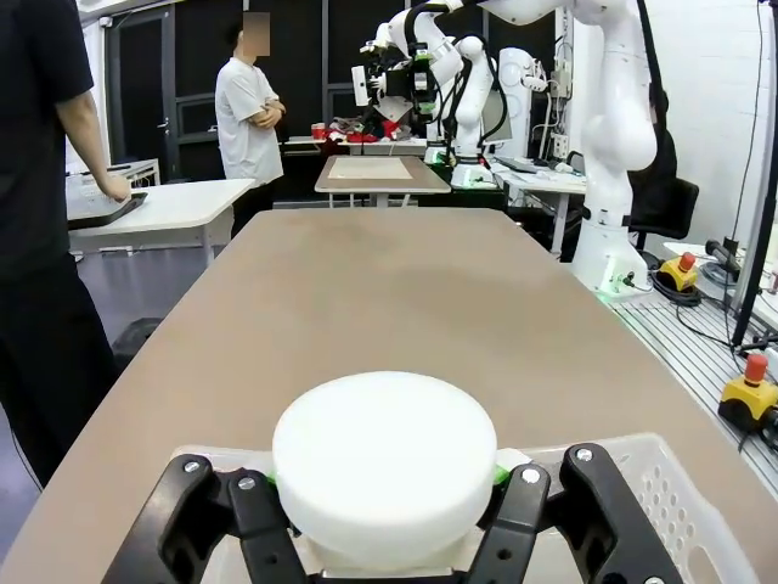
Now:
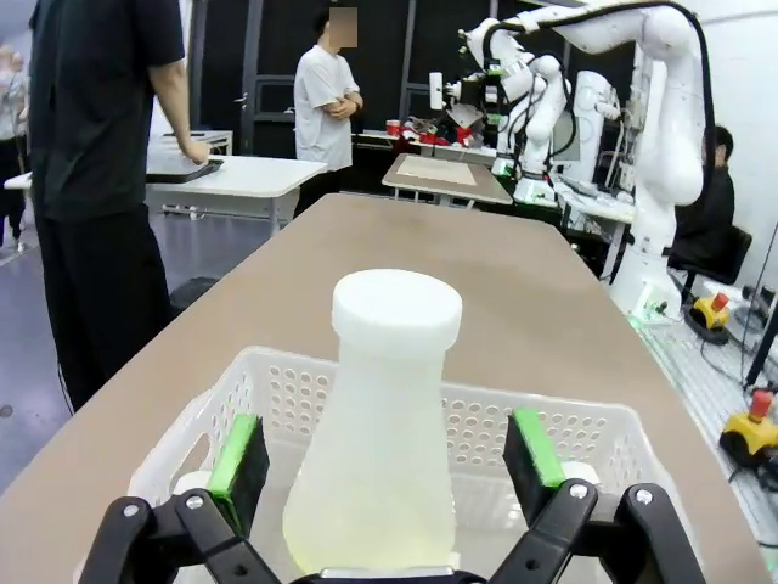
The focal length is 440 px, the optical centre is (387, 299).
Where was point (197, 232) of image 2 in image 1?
[136, 269]
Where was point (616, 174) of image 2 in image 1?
[549, 145]
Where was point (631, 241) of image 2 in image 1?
[587, 215]
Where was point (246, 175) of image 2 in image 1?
[171, 205]
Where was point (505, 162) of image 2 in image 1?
[437, 150]
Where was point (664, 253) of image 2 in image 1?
[624, 223]
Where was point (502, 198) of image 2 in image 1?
[440, 188]
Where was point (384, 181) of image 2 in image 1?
[317, 188]
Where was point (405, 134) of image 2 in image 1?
[332, 136]
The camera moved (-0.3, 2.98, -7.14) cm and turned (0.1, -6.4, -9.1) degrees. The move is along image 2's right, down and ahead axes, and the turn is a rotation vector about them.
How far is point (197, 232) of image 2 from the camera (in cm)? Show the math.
Match in image 1: (136, 269)
Lens distortion: too large to triangulate
Estimated depth ≈ 330.4 cm
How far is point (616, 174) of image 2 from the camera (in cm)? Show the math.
Match in image 1: (549, 145)
Lens distortion: too large to triangulate
Estimated depth ≈ 438.7 cm
